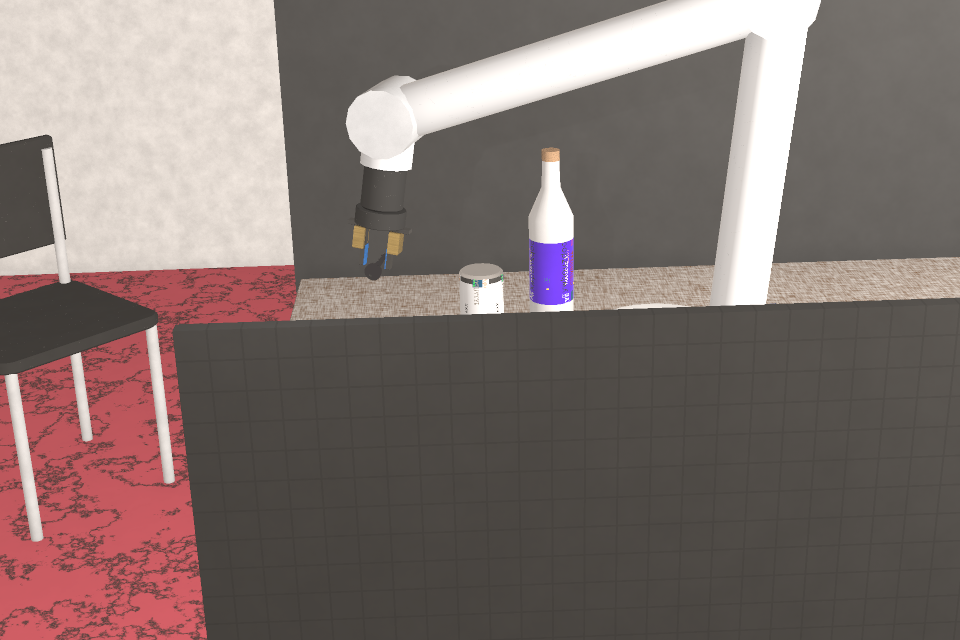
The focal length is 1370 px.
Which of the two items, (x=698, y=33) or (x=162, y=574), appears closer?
(x=698, y=33)

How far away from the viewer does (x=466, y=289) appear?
2.278m

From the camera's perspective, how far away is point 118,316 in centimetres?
334.9

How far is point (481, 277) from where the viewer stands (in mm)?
2263

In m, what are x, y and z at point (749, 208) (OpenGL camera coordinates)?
(0.355, 0.147, -1.802)

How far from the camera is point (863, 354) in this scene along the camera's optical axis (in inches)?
57.98

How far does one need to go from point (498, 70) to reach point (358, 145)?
228mm

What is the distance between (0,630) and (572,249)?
1530 mm

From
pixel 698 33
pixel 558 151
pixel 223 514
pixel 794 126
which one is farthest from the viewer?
pixel 794 126

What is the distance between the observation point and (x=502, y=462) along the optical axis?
59.28 inches

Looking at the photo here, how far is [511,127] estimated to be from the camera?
8.242 ft

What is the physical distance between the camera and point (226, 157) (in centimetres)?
495.2

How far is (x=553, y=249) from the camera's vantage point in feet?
7.522

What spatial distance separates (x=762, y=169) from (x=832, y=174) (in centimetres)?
84.2

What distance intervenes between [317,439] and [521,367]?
0.236 metres

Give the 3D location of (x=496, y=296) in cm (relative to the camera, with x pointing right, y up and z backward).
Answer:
(2.8, 3.9, -228.3)

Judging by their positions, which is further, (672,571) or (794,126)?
(794,126)
